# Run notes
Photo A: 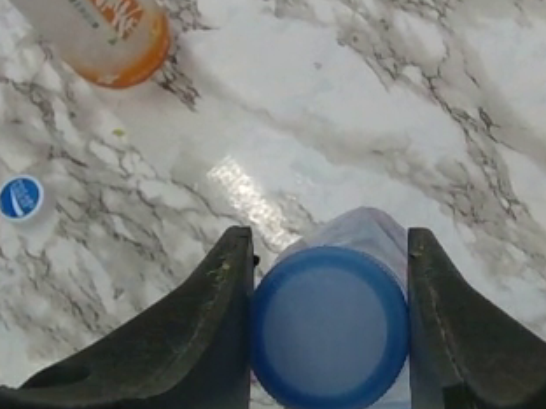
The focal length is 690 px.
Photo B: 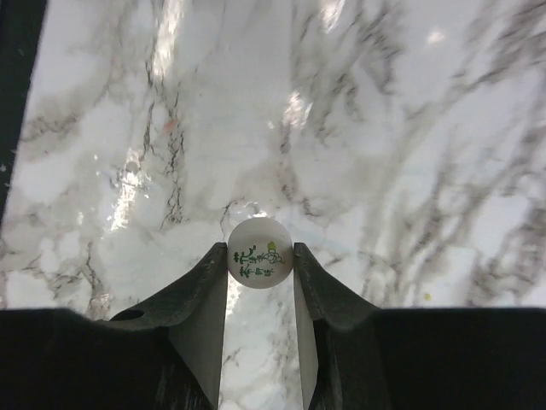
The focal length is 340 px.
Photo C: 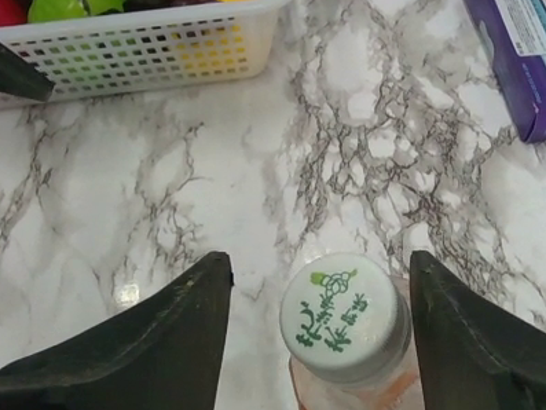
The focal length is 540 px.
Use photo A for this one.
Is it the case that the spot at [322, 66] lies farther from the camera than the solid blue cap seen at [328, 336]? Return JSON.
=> {"result": true}
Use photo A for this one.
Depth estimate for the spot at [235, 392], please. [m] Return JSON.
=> {"result_m": 0.119}
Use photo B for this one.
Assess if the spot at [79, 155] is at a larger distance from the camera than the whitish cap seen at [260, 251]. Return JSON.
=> {"result": true}
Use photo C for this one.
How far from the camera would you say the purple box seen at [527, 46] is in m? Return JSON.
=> {"result_m": 0.406}
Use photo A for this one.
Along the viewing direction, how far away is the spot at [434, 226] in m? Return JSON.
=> {"result_m": 0.389}
